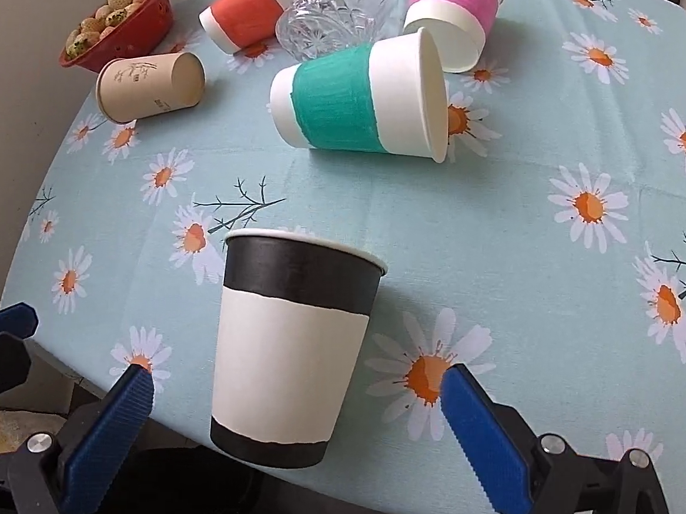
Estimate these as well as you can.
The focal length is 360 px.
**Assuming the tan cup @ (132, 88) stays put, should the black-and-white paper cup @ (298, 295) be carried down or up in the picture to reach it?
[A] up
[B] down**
[A] up

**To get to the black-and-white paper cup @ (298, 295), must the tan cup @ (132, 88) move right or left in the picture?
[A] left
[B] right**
[B] right

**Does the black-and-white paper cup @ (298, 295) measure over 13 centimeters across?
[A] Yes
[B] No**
[B] No

